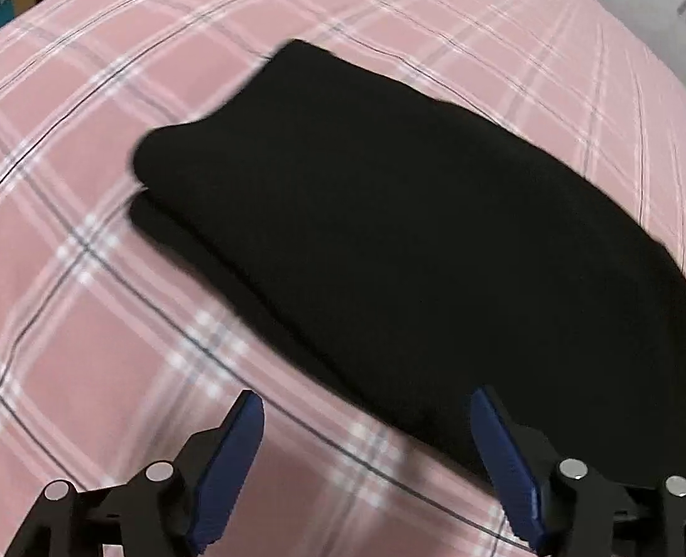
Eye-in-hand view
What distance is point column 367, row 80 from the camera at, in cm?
22.9 centimeters
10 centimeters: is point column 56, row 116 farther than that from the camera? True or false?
true
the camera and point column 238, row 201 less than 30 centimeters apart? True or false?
true
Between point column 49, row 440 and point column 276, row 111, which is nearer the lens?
point column 49, row 440
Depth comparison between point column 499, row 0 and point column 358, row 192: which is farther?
point column 499, row 0
